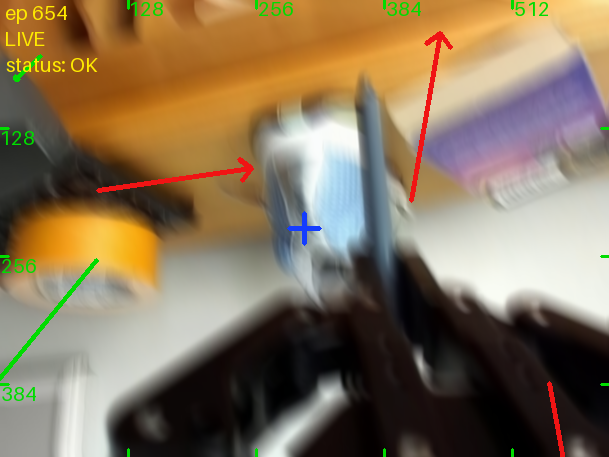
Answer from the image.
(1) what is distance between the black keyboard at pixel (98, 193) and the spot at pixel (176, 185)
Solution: 6.5 cm.
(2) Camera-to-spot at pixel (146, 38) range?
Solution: 31.2 cm.
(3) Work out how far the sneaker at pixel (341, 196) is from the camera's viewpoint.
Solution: 28.0 cm.
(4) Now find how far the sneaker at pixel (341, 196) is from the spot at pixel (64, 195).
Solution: 21.0 cm.
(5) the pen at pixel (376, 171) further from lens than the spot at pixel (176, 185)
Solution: No.
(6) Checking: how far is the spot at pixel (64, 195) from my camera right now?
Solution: 34.3 cm.
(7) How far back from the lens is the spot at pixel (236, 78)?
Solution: 32.4 cm.
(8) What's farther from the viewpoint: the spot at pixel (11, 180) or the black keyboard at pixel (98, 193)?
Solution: The black keyboard at pixel (98, 193).
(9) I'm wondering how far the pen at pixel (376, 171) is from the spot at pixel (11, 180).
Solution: 20.9 cm.
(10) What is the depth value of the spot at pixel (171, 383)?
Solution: 9.2 cm.
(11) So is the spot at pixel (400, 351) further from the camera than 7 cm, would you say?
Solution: Yes.
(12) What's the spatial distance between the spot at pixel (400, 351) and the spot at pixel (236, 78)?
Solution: 27.0 cm.
